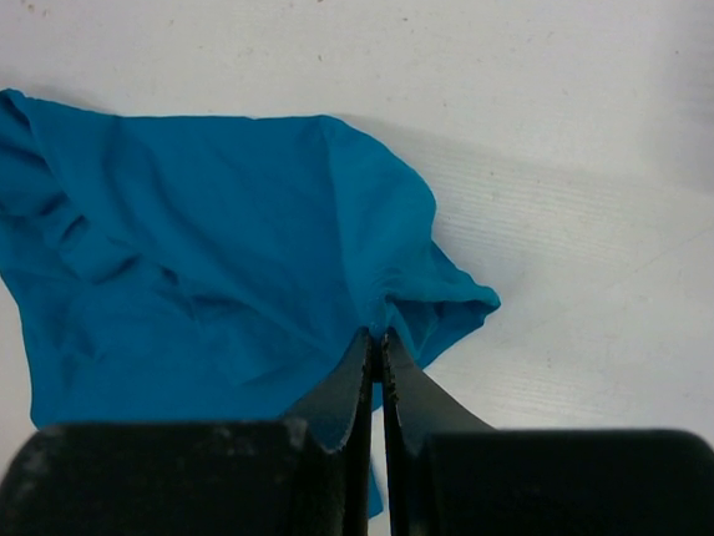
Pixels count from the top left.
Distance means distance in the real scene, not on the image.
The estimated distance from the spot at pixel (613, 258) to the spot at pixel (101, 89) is 0.442 m.
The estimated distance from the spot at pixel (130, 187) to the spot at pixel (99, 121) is 0.063 m.
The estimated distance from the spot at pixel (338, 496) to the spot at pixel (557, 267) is 0.347 m.
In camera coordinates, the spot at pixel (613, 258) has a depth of 0.352 m.
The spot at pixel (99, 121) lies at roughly 0.408 m from the camera.
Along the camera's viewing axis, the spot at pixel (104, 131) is 0.405 m out.
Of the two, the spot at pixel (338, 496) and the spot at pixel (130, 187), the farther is the spot at pixel (130, 187).
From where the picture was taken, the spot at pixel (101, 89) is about 0.429 m away.
